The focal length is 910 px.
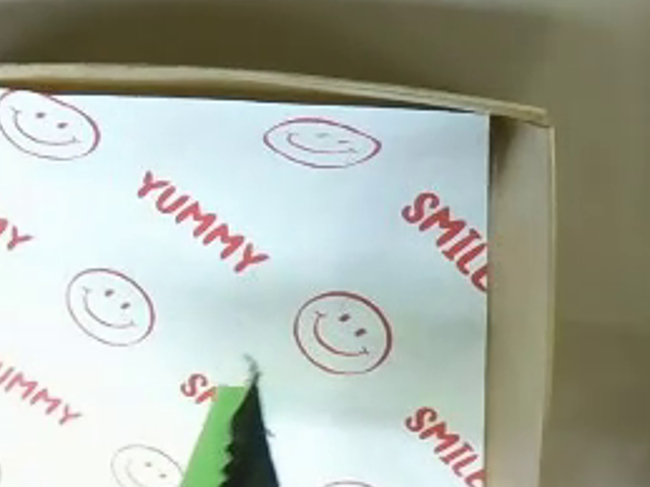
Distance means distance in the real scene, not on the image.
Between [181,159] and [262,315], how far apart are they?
0.106 feet

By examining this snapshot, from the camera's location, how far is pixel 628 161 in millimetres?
137

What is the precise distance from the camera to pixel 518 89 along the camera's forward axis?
0.449 ft

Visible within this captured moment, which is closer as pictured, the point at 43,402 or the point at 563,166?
the point at 563,166

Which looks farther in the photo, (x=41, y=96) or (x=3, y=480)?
(x=3, y=480)

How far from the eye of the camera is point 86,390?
0.18m

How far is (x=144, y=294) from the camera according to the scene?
16.8cm

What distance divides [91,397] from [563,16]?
4.71 inches

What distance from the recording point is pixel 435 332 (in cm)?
15.5

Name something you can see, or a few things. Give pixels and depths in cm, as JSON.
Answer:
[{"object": "printed liner", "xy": [134, 294], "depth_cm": 16.8}]

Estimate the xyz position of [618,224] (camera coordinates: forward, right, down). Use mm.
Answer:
(142, 47, -3)

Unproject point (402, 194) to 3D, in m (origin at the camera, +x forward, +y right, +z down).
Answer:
(0.144, 0.012, -0.008)

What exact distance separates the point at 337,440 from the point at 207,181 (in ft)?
0.18

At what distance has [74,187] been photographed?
0.506 ft

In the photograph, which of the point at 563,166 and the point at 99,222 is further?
the point at 99,222

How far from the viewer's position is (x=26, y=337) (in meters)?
0.18

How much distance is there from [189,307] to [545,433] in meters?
0.07

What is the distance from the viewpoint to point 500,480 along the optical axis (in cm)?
16.3
